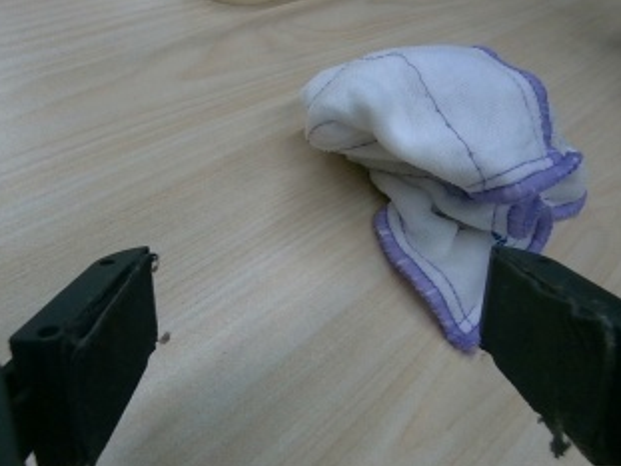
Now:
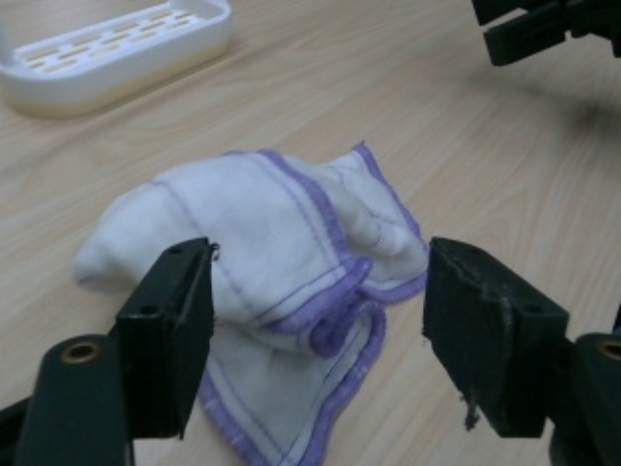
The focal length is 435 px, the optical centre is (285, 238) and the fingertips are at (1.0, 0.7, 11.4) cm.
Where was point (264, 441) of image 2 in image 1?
[452, 298]
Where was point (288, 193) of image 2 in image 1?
[514, 80]
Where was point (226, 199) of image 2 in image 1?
[459, 75]
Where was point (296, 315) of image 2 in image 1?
[520, 184]
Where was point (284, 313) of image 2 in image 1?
[510, 180]
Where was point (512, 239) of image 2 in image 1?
out of view
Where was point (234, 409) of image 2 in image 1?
[426, 267]
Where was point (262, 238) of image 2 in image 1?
[490, 115]
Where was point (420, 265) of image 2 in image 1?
[578, 191]
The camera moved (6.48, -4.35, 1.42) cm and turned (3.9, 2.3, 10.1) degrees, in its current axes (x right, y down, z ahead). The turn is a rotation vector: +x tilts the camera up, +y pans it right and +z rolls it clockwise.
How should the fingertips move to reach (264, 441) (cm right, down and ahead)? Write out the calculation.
Match in image 1: (452, 298)
Lens distortion: small
Without the rotation = (452, 298) rotated by (-3.9, -2.3, -10.1) degrees = (444, 299)
Parallax in x = 444 - 264 = 180 px
Pixels from centre = 444 - 285 = 159 px
Depth = (focal length · move right - pixels from centre · move ahead) / parallax = (435 · 6.48 - 159 · 1.42) / 180 = (2818.8 - 225.78) / 180 = 2593.02 / 180 = 14.4 cm
Right of the camera = (x - centre x) · depth / focal length = (264 - 285) · 14.4 / 435 = -0.7 cm
Down from the camera = (y - centre y) · depth / focal length = (441 - 238) · 14.4 / 435 = 6.7 cm
Offset = (right, down, depth) - fingertips = (-0.7, 6.7, 14.4) - (1.0, 0.7, 11.4) = (-1.7, 6.0, 3.0) cm
If I closed now, would that point be between the fingertips? no
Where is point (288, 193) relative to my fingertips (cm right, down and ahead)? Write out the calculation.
Match in image 1: (514, 80)
Lens distortion: small
Without the rotation = (514, 80) rotated by (-3.9, -2.3, -10.1) degrees = (460, 81)
Parallax in x = 460 - 288 = 172 px
Pixels from centre = 460 - 285 = 175 px
Depth = (focal length · move right - pixels from centre · move ahead) / parallax = (435 · 6.48 - 175 · 1.42) / 172 = (2818.8 - 248.5) / 172 = 2570.3 / 172 = 14.9 cm
Right of the camera = (x - centre x) · depth / focal length = (288 - 285) · 14.9 / 435 = 0.1 cm
Down from the camera = (y - centre y) · depth / focal length = (193 - 238) · 14.9 / 435 = -1.5 cm
Offset = (right, down, depth) - fingertips = (0.1, -1.5, 14.9) - (1.0, 0.7, 11.4) = (-0.9, -2.2, 3.5) cm
If I closed now, would that point be between the fingertips? no
